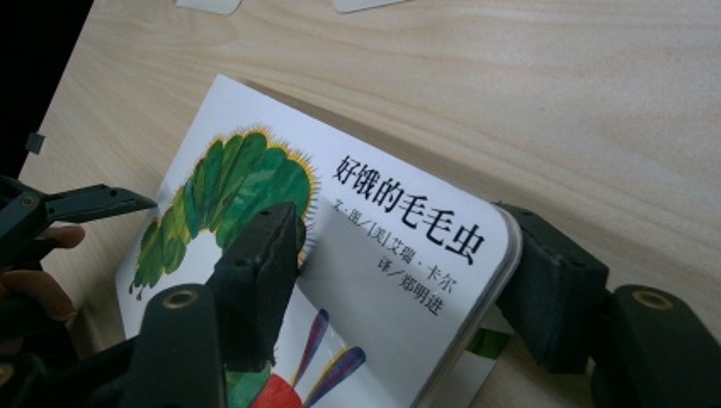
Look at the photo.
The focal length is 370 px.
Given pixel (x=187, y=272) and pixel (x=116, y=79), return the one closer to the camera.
Pixel (x=187, y=272).
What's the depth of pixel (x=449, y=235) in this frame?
8.1 cm.
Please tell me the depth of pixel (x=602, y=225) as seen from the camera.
10.1 cm.
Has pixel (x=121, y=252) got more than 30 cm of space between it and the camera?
No.
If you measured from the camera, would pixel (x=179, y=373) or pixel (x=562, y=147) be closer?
Pixel (x=179, y=373).
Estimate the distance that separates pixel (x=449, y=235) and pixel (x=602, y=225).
5.1 cm.
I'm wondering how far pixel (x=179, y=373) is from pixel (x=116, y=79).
34.6 cm.
